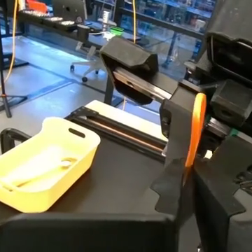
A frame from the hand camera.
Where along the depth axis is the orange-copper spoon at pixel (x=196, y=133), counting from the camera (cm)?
9.5
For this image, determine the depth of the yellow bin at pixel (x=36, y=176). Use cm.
49.1
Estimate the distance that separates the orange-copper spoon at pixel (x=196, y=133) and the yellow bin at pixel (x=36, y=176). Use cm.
45.8
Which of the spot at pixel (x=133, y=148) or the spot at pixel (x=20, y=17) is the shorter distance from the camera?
spot at pixel (x=133, y=148)
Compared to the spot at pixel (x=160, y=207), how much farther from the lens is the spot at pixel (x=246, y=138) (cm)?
6.1
